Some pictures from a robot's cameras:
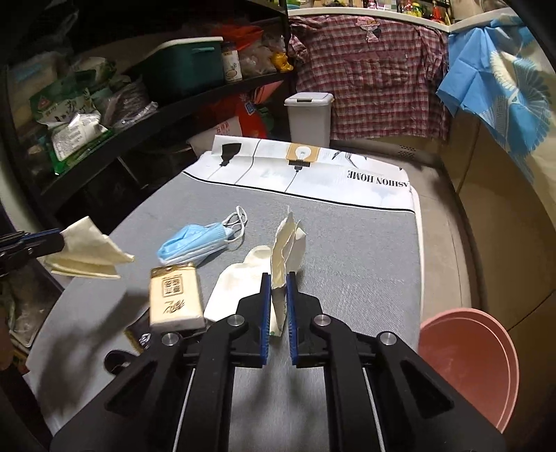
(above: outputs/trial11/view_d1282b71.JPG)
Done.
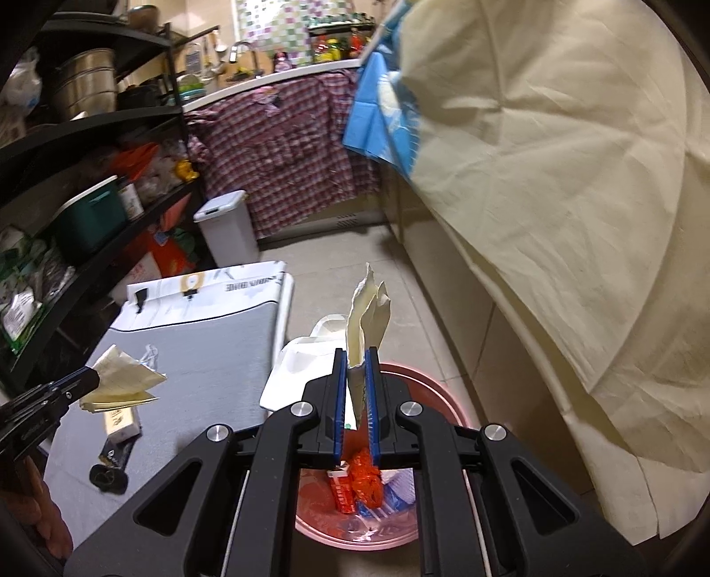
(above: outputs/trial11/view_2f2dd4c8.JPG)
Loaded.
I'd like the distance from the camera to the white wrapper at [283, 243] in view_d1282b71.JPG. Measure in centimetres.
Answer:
~14.5 cm.
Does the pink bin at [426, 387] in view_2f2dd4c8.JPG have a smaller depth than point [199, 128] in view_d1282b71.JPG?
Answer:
Yes.
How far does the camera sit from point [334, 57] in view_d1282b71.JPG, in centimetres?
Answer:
~75.9 cm.
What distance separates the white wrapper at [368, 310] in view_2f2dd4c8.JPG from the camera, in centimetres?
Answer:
~14.7 cm.
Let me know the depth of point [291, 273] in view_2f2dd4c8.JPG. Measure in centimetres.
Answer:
~111.5 cm.
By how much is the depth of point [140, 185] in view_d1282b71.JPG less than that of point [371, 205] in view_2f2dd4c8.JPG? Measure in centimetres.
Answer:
79.0 cm.
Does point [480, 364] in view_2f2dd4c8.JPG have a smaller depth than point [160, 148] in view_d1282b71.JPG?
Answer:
Yes.
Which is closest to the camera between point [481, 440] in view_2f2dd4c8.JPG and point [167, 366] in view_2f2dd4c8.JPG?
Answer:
Point [481, 440] in view_2f2dd4c8.JPG.
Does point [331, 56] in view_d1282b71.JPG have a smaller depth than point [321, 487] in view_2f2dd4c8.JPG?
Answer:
No.
